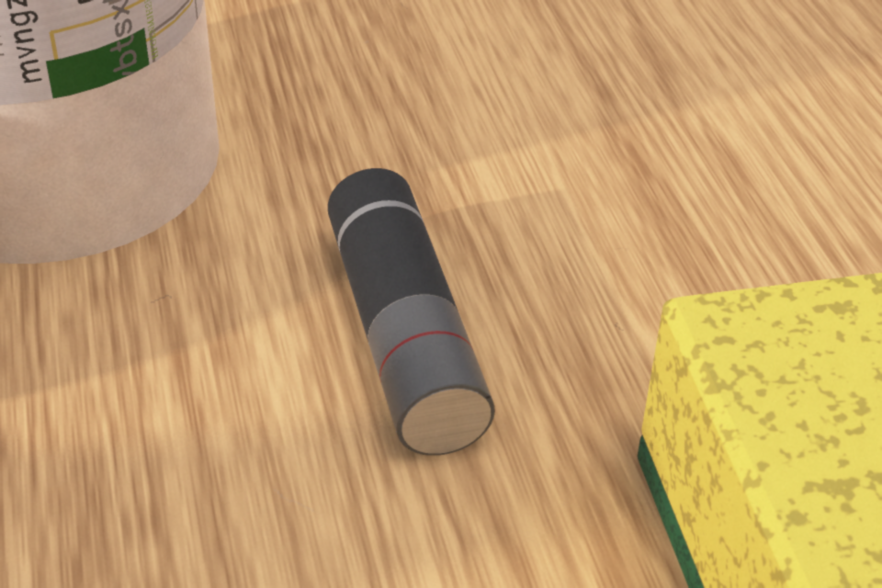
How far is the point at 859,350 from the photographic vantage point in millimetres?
228

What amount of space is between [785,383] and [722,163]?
11.8cm

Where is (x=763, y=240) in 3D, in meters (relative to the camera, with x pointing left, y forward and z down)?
(-0.070, 0.310, -0.012)

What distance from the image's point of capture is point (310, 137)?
33.5 centimetres

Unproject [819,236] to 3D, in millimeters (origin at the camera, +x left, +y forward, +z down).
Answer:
(-83, 312, -13)

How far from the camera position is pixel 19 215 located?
29.0cm

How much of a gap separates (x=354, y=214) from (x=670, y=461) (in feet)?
0.279

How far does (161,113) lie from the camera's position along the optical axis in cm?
29.3

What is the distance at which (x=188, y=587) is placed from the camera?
23.9 cm

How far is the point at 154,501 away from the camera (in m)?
0.253

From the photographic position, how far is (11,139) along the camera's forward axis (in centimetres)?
27.8

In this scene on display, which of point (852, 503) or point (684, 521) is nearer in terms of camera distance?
point (852, 503)

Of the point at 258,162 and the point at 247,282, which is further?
the point at 258,162

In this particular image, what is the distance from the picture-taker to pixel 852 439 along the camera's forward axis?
0.701ft

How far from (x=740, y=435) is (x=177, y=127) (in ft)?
0.471

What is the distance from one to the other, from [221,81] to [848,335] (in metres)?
0.180

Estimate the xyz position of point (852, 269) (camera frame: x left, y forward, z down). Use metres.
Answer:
(-0.087, 0.304, -0.005)

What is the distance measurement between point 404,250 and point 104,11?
72 millimetres

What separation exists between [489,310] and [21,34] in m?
0.105

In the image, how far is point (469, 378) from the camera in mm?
253

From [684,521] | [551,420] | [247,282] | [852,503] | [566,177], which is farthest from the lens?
[566,177]

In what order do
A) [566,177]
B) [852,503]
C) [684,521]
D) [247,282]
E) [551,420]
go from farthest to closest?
[566,177]
[247,282]
[551,420]
[684,521]
[852,503]
